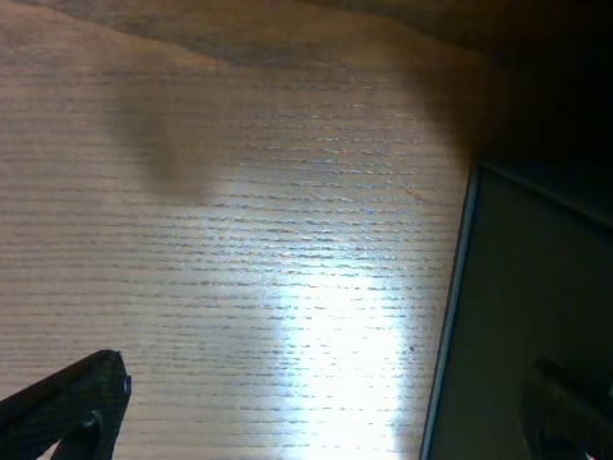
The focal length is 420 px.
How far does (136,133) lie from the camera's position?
0.451 ft

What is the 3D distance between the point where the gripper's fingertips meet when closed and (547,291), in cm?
5.9

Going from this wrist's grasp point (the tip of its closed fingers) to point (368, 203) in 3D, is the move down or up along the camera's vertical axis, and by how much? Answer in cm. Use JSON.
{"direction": "up", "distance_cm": 4.3}

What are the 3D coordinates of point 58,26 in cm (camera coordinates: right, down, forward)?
(-7.4, -6.1, 12.6)

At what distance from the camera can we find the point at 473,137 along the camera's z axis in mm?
139

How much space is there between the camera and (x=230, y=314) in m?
0.162

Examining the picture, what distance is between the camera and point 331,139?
0.455 feet

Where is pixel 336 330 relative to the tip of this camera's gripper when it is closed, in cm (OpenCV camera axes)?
(0.9, 0.6, 7.0)

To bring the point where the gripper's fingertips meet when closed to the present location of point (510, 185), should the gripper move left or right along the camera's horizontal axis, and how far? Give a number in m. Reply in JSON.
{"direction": "right", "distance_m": 0.055}

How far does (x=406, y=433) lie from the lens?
18.6 centimetres

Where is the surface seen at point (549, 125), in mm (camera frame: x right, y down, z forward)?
(83, -36, 137)

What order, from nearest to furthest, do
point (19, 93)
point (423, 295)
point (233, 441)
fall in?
point (19, 93) → point (423, 295) → point (233, 441)

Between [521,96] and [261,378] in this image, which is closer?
[521,96]

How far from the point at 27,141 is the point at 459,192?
146 millimetres

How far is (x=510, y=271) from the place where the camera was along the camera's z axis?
116 millimetres

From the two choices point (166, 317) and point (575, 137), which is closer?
point (575, 137)

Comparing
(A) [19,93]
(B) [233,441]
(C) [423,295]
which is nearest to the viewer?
(A) [19,93]

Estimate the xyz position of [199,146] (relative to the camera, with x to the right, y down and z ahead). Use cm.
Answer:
(-3.5, -2.8, 13.9)

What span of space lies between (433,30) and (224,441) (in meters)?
0.183

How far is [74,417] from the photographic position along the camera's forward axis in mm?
78

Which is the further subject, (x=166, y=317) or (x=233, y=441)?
(x=233, y=441)

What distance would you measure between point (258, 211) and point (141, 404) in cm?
10.0

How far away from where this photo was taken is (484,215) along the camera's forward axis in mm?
133

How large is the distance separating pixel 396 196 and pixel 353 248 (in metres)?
0.025

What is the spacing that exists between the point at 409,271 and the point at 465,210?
0.031 metres

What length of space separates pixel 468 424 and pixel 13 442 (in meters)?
0.135

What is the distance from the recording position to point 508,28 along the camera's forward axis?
0.416ft
